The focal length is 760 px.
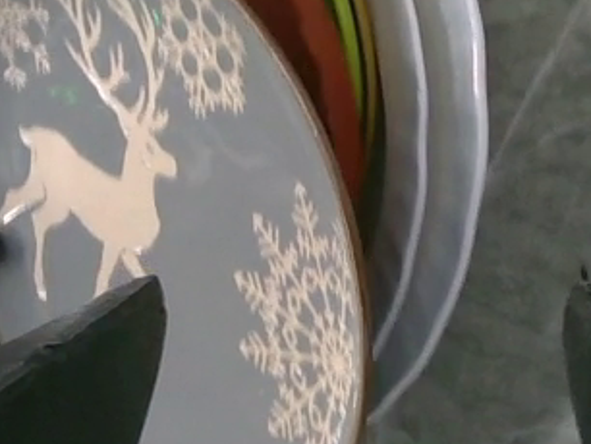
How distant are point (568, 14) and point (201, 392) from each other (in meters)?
0.169

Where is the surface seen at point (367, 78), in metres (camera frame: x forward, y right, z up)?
(0.213, 0.021, 0.041)

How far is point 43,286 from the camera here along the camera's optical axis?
12.59 inches

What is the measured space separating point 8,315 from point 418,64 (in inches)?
8.76

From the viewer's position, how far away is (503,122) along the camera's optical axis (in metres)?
0.237

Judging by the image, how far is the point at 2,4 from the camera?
0.284 m

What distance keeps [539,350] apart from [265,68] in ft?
0.382

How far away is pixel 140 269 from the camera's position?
0.905ft

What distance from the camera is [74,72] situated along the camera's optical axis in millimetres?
271

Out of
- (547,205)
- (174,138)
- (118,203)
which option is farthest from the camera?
(118,203)

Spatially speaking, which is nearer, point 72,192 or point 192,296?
point 192,296

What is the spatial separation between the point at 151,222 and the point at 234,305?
0.046 meters

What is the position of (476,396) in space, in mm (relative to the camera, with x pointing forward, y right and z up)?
(249, 60, -58)

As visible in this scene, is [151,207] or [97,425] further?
[151,207]

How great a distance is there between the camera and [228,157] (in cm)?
22.4

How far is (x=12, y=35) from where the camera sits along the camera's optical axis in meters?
0.287

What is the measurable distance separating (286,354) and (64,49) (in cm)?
13.3

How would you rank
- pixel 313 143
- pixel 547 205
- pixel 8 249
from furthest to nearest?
pixel 8 249
pixel 547 205
pixel 313 143

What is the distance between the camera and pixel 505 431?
237mm

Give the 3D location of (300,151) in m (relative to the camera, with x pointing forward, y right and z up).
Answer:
(0.197, 0.002, 0.018)

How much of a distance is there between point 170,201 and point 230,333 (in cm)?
4.7

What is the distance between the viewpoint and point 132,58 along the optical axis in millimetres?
246

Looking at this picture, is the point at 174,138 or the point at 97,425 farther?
the point at 174,138
